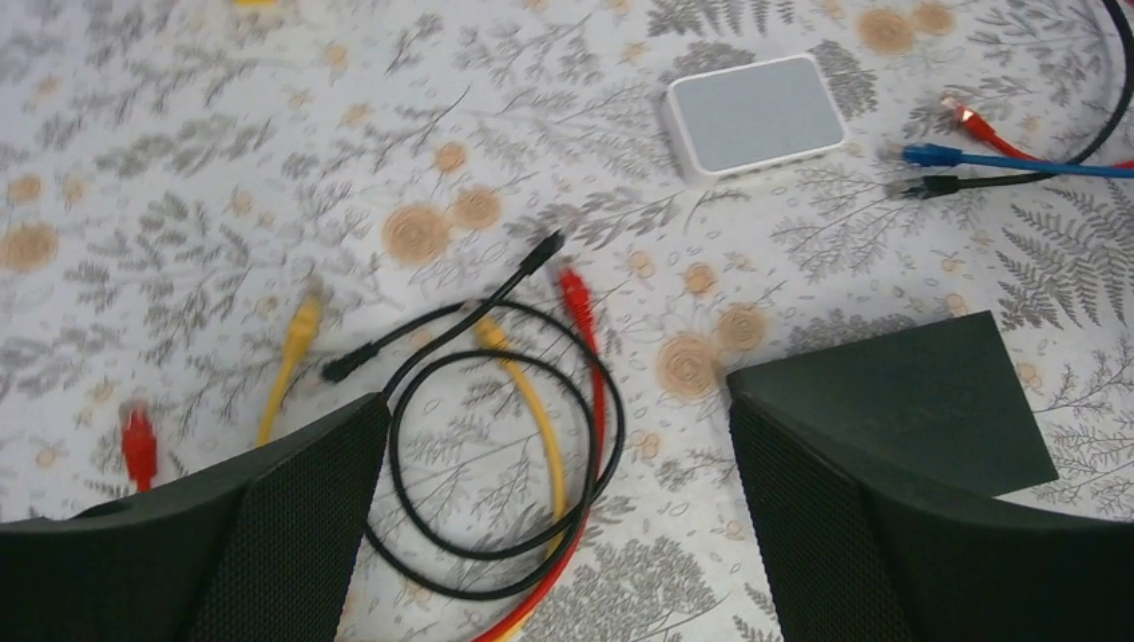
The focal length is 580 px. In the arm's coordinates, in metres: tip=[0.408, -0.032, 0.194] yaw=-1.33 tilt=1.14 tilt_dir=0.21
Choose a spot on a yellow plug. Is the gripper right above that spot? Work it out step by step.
Yellow plug: at (309, 314)
Where the gripper would land: (543, 445)
Error right in the picture ≈ -0.133 m
Error up in the picture ≈ 0.070 m
Picture right, in the arm's axes = (cos(yaw), sin(yaw)) = (cos(-1.33), sin(-1.33)) = (0.238, -0.971)
Picture up, in the arm's axes = (-sin(yaw), cos(yaw)) = (0.971, 0.238)
Move = error right * picture right + error up * picture up = -0.133 * (0.238, -0.971) + 0.070 * (0.971, 0.238) = (0.036, 0.146) m
Goal = tip + move = (0.408, -0.032) + (0.036, 0.146) = (0.444, 0.114) m
Length of the move = sqrt(0.036^2 + 0.146^2) = 0.150 m
Lined up (within 0.02 m)? 0.150 >= 0.02, so no
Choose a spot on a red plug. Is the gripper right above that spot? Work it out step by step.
Red plug: at (139, 442)
Where the gripper would land: (543, 445)
Error right in the picture ≈ -0.216 m
Error up in the picture ≈ -0.002 m
Picture right, in the arm's axes = (cos(yaw), sin(yaw)) = (cos(-1.33), sin(-1.33)) = (0.238, -0.971)
Picture up, in the arm's axes = (-sin(yaw), cos(yaw)) = (0.971, 0.238)
Move = error right * picture right + error up * picture up = -0.216 * (0.238, -0.971) + (-0.002) * (0.971, 0.238) = (-0.053, 0.209) m
Goal = tip + move = (0.408, -0.032) + (-0.053, 0.209) = (0.355, 0.177) m
Length of the move = sqrt((-0.053)^2 + 0.209^2) = 0.216 m
Lined up (within 0.02 m)? 0.216 >= 0.02, so no
